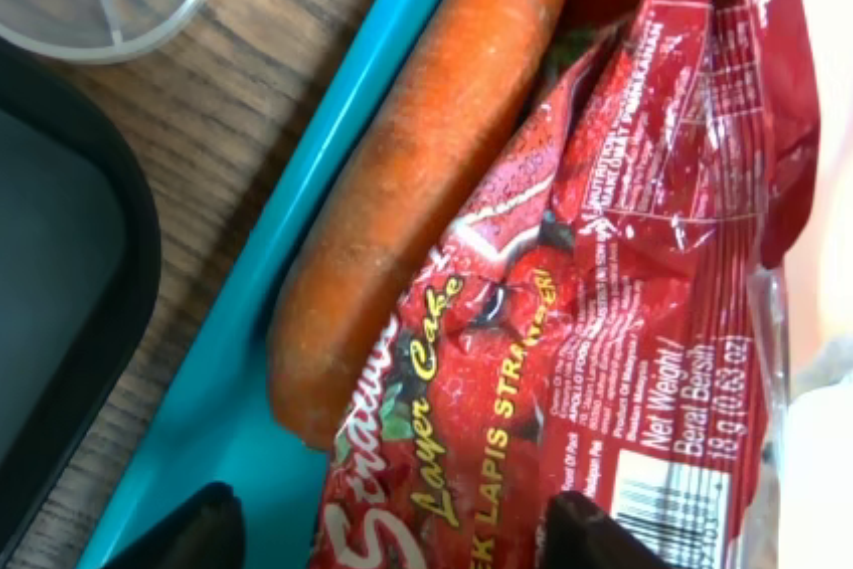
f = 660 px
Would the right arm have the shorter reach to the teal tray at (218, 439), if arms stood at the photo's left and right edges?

no

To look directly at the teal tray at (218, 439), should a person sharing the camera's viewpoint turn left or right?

left

